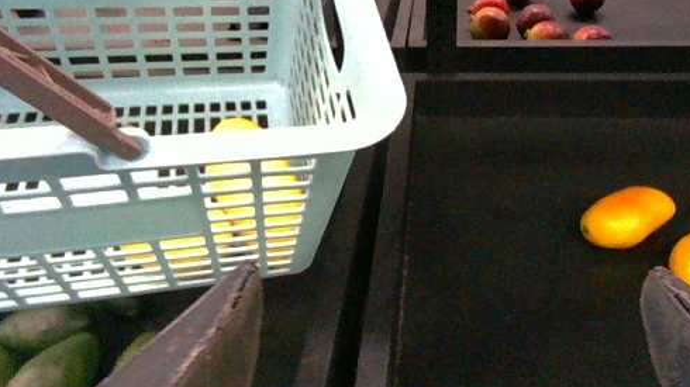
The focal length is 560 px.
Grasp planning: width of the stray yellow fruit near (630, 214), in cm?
6.1 cm

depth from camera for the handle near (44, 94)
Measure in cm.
19.0 cm

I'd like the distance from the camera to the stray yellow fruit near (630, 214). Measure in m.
0.632 m

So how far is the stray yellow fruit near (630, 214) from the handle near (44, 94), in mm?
589 mm

